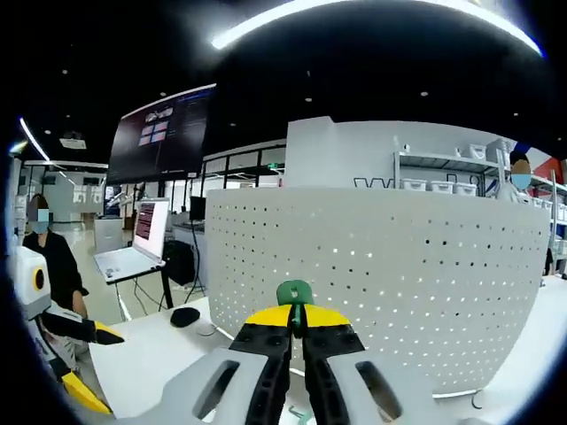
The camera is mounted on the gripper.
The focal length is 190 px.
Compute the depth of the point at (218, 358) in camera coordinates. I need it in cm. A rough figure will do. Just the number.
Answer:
5
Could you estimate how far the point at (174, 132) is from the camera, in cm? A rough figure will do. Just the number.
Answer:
51
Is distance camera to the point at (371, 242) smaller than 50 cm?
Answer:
Yep.
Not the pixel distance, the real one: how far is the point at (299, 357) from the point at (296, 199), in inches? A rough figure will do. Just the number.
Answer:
12
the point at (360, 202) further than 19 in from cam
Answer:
Nope.
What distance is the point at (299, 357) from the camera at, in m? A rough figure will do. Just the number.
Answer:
0.29
